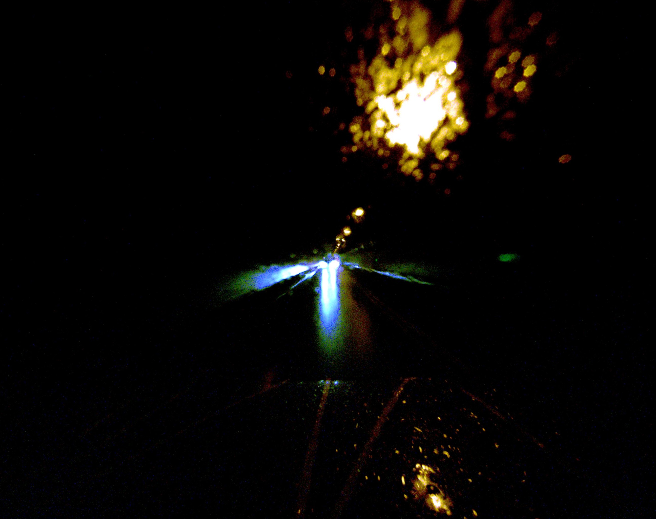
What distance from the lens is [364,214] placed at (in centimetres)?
1667

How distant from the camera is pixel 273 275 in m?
14.0

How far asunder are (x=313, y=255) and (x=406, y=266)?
99.4 ft

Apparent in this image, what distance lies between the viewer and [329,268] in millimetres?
40014

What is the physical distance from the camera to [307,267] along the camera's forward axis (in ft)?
109

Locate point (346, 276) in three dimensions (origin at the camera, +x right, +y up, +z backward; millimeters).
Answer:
(1777, -1465, -23173)

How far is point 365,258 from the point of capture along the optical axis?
4504 cm

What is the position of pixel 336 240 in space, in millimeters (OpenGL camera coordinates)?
(1222, 3702, -38823)

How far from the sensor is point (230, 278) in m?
8.03

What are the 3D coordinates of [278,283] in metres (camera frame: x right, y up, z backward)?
(-3.22, -1.38, -14.68)

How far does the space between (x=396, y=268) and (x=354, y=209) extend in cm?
1103

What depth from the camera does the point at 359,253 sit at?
55069mm

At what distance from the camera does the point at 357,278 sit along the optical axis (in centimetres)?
2069

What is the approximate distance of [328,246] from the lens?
66.3 m
